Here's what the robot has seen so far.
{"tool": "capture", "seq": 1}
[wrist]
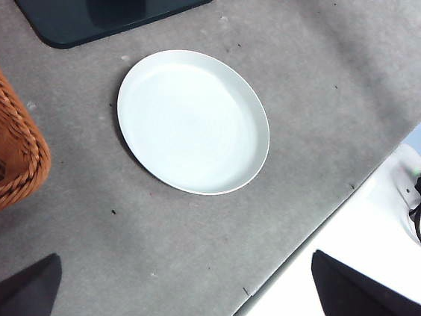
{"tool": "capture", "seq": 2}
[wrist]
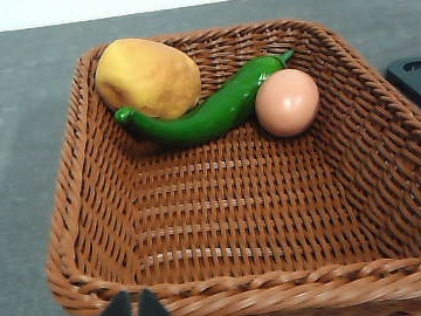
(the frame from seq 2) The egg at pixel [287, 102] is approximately 42 millimeters in width.
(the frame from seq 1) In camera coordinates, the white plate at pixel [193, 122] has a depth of 406 millimeters.
